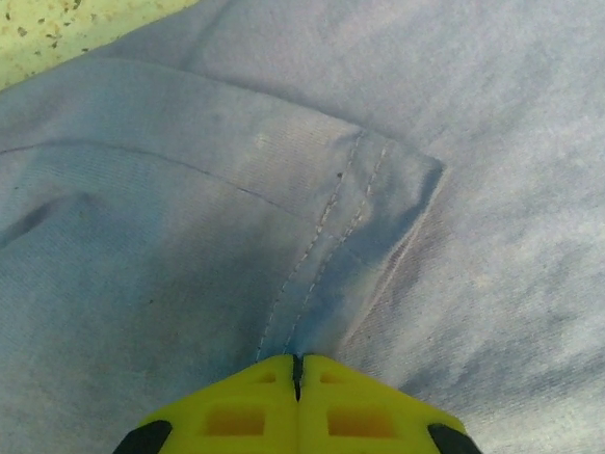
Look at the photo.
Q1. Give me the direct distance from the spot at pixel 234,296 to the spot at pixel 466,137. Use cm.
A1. about 7 cm

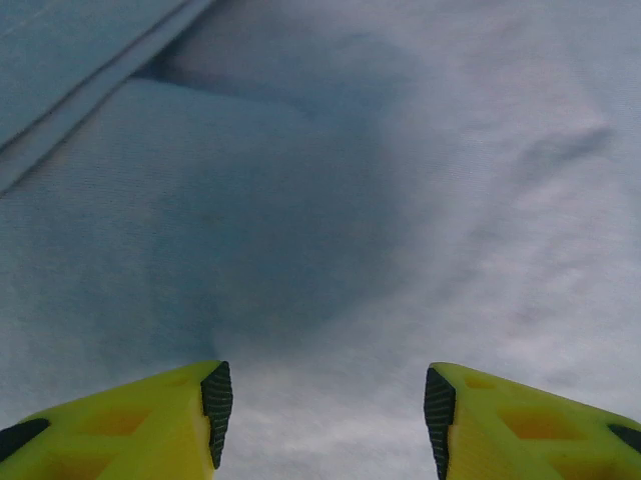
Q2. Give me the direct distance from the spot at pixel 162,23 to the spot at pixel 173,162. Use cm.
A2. about 4 cm

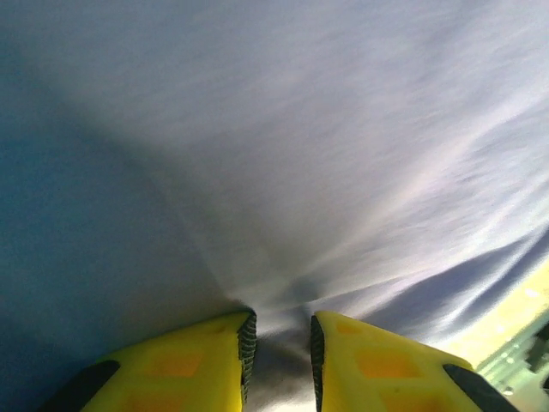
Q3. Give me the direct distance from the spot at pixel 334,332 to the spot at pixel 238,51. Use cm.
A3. about 6 cm

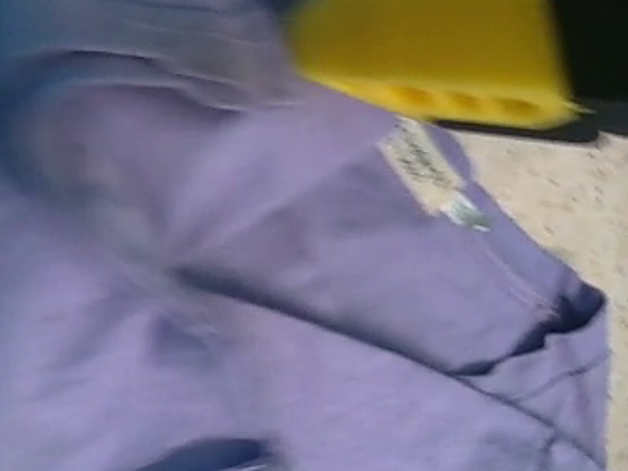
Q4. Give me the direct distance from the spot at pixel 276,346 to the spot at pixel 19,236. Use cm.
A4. about 7 cm

